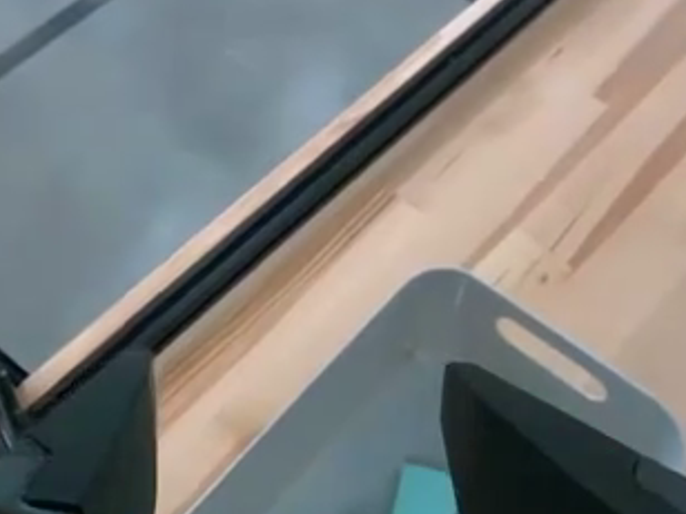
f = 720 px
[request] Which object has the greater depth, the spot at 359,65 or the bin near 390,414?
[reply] spot at 359,65
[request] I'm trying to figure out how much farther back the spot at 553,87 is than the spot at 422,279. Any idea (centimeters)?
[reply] 16.1
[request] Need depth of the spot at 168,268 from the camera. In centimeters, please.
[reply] 43.8
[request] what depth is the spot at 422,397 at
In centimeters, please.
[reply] 39.3
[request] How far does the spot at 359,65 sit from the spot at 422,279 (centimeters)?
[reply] 142.9
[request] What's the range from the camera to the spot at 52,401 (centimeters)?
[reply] 38.5
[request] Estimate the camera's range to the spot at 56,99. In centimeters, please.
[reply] 169.4
